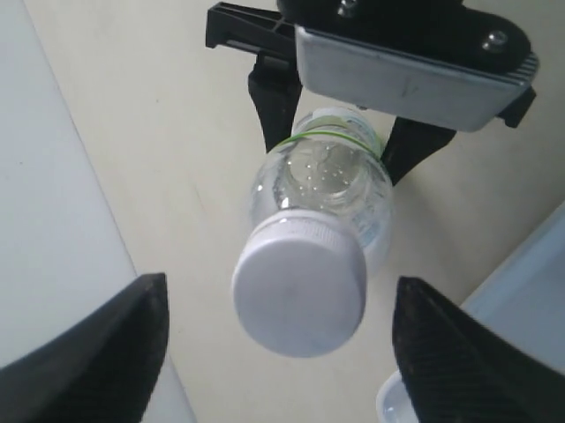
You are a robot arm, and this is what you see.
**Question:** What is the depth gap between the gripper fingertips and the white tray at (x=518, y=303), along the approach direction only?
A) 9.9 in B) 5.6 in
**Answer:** B

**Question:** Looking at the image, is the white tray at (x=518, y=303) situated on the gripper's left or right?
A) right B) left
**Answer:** A

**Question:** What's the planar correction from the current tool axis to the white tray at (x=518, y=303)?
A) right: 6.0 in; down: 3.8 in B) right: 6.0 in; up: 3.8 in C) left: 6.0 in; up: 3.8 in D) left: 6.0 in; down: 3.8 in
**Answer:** A

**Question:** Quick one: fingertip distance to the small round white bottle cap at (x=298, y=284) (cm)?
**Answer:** 0.9 cm

